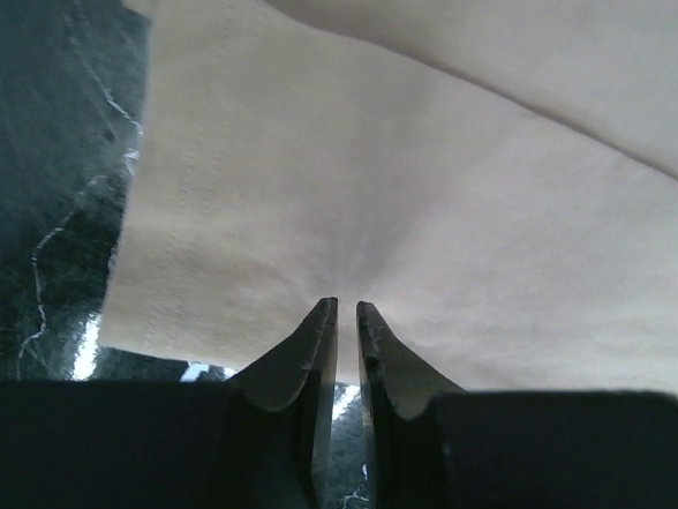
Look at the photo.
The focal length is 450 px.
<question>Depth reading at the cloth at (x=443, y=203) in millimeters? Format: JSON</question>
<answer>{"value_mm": 147}</answer>
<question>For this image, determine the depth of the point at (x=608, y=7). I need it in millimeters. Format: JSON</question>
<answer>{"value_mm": 115}</answer>
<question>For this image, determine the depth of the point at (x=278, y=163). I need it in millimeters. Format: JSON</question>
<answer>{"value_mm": 138}</answer>
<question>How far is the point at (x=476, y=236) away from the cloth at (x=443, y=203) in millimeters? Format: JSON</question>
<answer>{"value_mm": 19}</answer>
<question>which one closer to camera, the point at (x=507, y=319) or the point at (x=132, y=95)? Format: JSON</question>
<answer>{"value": "point at (x=132, y=95)"}</answer>
